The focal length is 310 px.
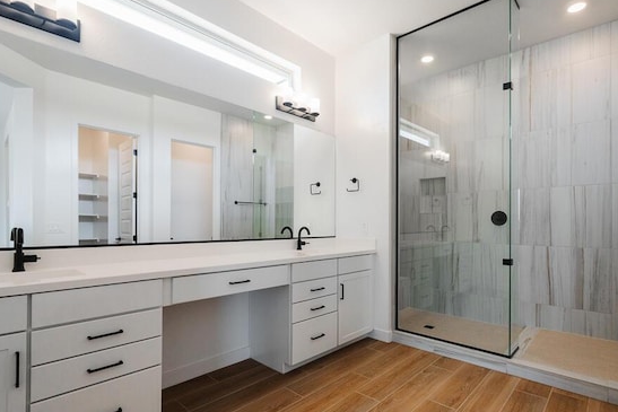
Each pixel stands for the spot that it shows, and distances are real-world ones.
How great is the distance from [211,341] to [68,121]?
64.9 inches

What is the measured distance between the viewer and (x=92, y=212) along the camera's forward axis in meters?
1.80

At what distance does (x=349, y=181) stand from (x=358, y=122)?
59 cm

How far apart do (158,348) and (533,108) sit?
3685 millimetres

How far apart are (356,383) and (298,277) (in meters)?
0.81

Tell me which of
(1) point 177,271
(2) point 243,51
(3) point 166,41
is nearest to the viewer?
(1) point 177,271

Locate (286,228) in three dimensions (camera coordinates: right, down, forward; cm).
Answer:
(-20, 21, 280)

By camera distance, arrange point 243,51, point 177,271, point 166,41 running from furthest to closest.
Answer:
point 243,51 > point 166,41 > point 177,271

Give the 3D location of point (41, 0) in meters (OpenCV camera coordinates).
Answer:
(-1.36, -1.05, 1.70)

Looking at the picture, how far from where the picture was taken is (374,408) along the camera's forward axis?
5.80 ft

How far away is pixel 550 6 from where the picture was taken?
2.50m

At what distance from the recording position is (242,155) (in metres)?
2.51

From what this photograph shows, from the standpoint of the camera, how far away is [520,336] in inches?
103

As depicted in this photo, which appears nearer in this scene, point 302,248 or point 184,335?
point 184,335

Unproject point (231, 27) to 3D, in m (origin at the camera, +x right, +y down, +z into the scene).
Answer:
(-0.59, -1.35, 2.46)

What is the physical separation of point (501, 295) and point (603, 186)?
1332mm

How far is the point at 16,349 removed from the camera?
118 centimetres

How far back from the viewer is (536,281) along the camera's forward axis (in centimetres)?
295

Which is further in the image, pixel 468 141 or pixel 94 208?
pixel 468 141

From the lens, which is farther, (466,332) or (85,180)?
(466,332)

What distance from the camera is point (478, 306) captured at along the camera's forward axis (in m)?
2.75

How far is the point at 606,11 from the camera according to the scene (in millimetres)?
2522

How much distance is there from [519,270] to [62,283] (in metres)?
3.58
